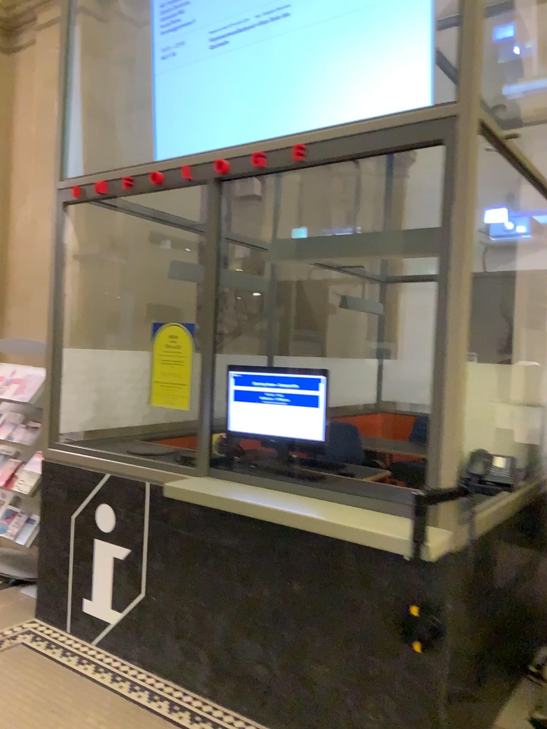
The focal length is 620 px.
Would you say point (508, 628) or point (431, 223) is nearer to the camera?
point (431, 223)

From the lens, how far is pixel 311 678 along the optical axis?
100 inches

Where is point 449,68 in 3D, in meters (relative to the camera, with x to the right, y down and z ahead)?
(0.64, -1.08, 2.26)

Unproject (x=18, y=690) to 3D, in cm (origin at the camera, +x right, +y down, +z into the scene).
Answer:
(-115, 147, 283)

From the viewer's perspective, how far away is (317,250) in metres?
2.97

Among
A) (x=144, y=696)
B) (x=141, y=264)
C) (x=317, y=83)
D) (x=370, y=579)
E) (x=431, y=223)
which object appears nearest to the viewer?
(x=370, y=579)

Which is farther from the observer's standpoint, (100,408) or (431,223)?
(100,408)

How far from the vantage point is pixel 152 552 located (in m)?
3.09

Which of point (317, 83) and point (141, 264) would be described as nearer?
point (317, 83)

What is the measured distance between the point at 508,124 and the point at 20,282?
377 cm

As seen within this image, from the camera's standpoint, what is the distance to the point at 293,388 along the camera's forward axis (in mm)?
2930

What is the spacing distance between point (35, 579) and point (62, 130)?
2.63 meters

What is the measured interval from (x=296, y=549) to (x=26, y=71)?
4177 mm

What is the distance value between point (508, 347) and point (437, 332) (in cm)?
72

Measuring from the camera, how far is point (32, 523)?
4.31 metres

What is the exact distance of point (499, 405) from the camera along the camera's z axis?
2.82 m

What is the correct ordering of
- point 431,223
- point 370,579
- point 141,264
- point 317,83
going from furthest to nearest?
1. point 141,264
2. point 317,83
3. point 431,223
4. point 370,579

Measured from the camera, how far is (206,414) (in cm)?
295

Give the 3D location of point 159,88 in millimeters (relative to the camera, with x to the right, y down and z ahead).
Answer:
(-680, -1634, 3677)

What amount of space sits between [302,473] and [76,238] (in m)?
2.11

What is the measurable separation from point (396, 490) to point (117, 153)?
3289 mm

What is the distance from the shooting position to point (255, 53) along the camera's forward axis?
3.27 m

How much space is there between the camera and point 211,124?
3478 millimetres
